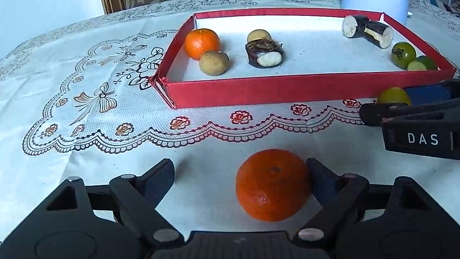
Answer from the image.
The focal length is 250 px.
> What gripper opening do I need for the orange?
4.0 cm
